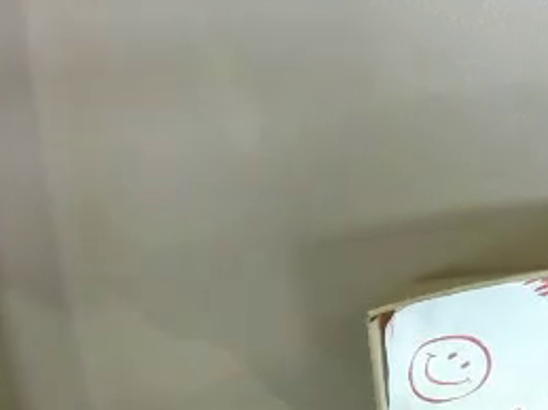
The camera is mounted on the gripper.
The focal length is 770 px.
So how far away from us is point (72,119) in this picture? Roughly is fine. Say it as you would aloud.
Fifteen centimetres.
How far does point (305,134) lie from the point of view of this shot? Roughly is fine. Say it as you would aloud.
Fifteen centimetres.
what's the real distance point (87,375) to point (453,91)
Roughly is fine. Say it as you would aloud.
Ten centimetres.
Estimate how far from the lens point (87,375) is. Roughly is fine. Say it as you would aloud.
Seventeen centimetres.
